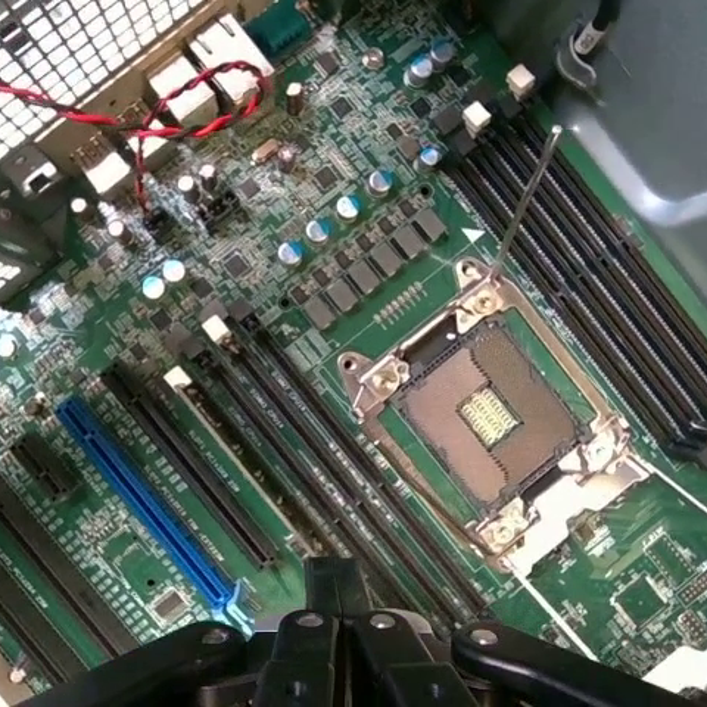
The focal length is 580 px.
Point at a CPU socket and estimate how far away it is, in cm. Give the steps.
Location: (489, 414)
Edge pixels: (406, 485), (573, 355)
Span in pixels = sqrt((573 - 406)**2 + (485 - 355)**2) = 212 px
Actual span ~ 8.0 cm
Distance = focal length * actual span / span in pixels = 580 * 8.0 / 212 = 21.9 cm
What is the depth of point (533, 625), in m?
0.215
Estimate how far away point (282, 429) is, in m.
0.213
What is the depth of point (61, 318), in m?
0.211
